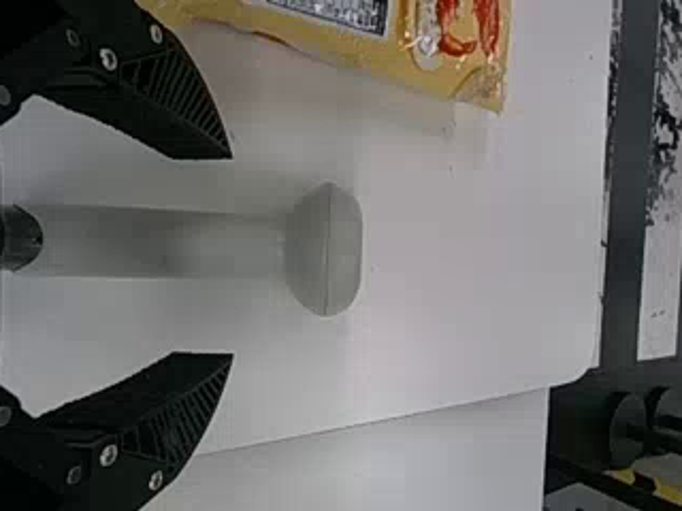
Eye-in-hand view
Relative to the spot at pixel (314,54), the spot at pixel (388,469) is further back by 4.3 inches.
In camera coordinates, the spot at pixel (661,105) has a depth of 78.7 inches.
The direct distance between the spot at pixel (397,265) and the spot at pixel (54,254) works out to 7.6 inches.
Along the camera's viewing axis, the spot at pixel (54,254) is 8.6 inches out.
